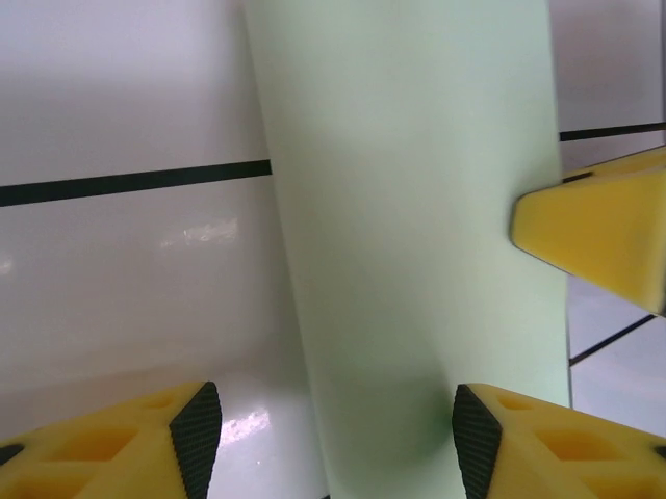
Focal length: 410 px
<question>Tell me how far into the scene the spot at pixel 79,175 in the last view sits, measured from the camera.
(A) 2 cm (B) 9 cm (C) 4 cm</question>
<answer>B</answer>
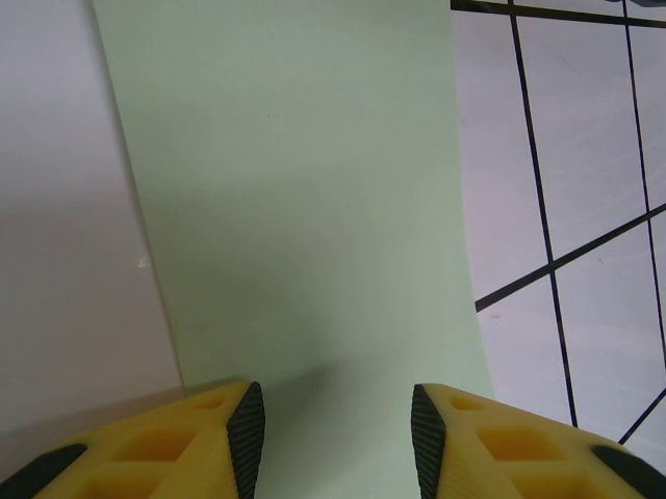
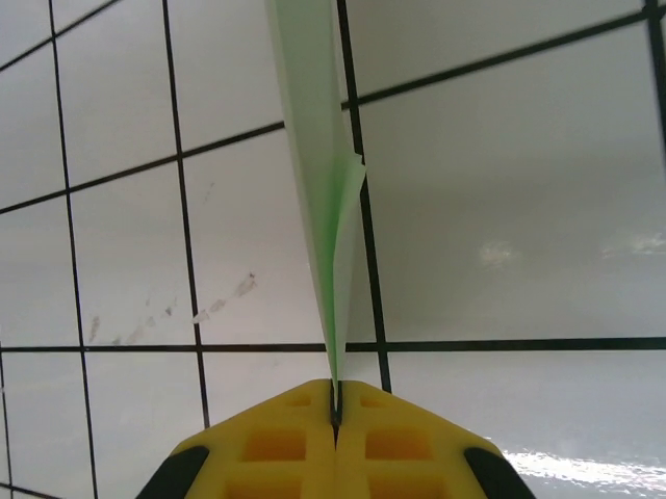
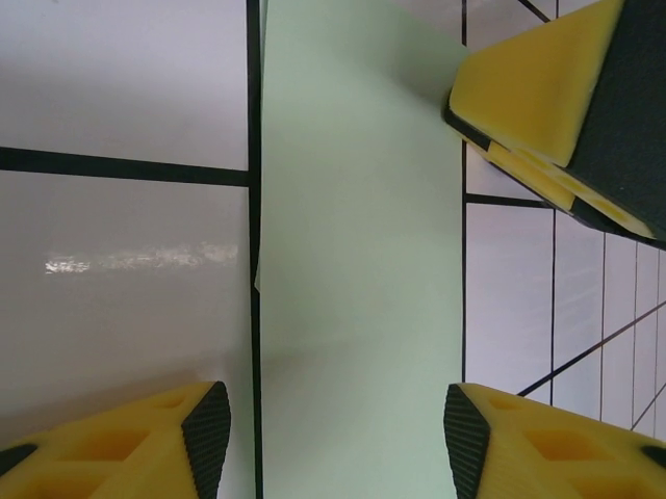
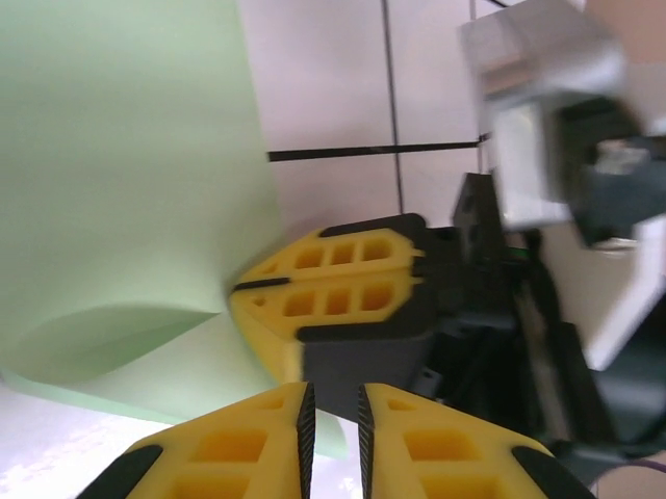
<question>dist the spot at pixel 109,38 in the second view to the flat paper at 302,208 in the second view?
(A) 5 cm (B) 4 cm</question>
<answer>A</answer>
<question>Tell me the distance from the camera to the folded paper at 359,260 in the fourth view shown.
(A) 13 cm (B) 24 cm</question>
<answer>A</answer>
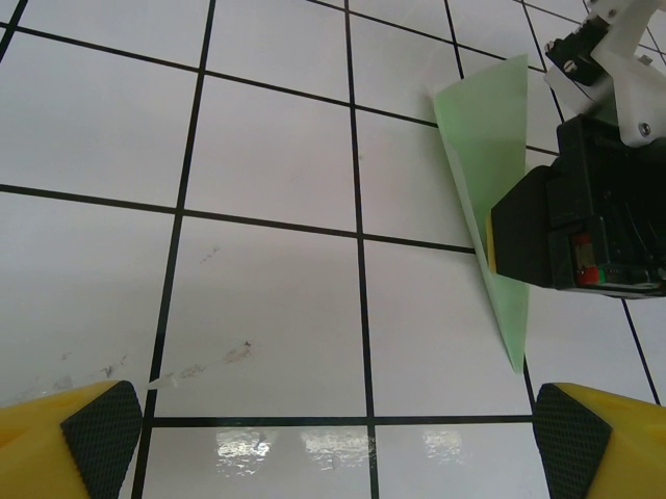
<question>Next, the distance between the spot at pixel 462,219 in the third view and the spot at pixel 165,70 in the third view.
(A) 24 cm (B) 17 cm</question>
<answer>B</answer>
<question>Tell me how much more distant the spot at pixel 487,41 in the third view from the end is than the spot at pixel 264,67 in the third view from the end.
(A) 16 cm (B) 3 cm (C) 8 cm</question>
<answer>C</answer>
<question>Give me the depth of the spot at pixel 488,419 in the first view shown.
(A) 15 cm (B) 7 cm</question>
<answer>B</answer>
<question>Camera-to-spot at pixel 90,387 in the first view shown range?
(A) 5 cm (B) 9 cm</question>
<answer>B</answer>
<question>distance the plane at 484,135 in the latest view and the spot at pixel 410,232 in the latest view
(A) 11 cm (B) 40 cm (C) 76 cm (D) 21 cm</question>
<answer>A</answer>
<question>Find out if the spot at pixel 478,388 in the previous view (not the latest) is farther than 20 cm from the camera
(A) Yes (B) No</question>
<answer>B</answer>
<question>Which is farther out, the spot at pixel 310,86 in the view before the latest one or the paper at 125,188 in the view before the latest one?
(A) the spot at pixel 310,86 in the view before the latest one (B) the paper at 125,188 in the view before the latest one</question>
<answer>A</answer>
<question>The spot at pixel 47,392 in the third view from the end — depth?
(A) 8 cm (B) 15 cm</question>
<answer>A</answer>
